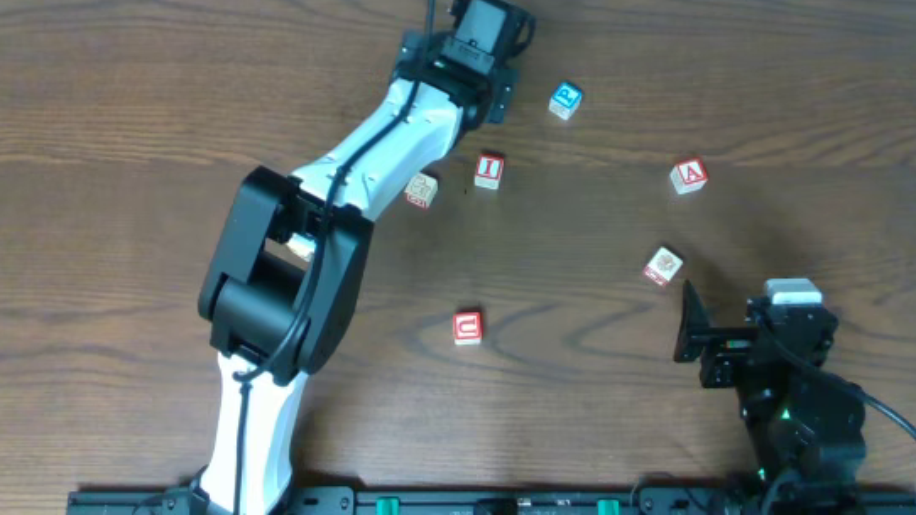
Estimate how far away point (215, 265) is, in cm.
52.4
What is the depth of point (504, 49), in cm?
73.5
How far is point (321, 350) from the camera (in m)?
0.535
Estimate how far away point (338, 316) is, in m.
0.535
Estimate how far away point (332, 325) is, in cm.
52.9
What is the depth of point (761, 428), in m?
0.663
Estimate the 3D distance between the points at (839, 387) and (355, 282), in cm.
37.9
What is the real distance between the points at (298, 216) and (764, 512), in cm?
43.9
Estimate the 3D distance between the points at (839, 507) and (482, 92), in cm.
44.9
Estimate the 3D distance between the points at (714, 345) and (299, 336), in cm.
38.1
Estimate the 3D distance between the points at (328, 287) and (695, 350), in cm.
38.3
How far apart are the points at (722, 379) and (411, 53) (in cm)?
46.6
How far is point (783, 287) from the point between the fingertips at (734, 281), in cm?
4.9
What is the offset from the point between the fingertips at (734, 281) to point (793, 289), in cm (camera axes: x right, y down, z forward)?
4.9, 0.6, -2.6
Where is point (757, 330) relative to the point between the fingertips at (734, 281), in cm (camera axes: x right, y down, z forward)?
-0.4, 3.8, -7.6
